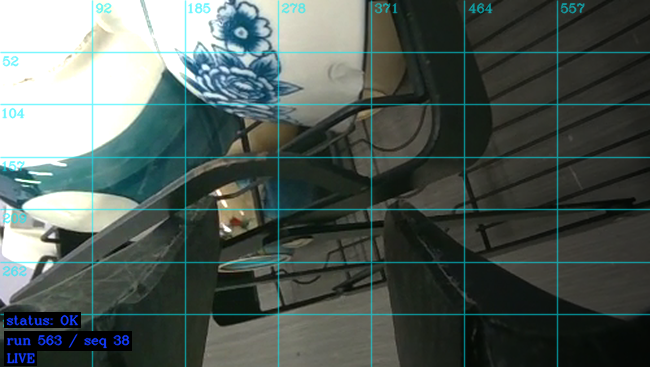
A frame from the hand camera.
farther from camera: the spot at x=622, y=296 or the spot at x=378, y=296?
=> The spot at x=378, y=296
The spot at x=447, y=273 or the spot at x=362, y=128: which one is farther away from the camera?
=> The spot at x=362, y=128
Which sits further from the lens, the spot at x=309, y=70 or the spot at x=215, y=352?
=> The spot at x=215, y=352
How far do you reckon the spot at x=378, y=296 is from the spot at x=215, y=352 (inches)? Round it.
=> About 10 inches
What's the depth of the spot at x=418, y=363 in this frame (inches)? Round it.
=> About 4 inches
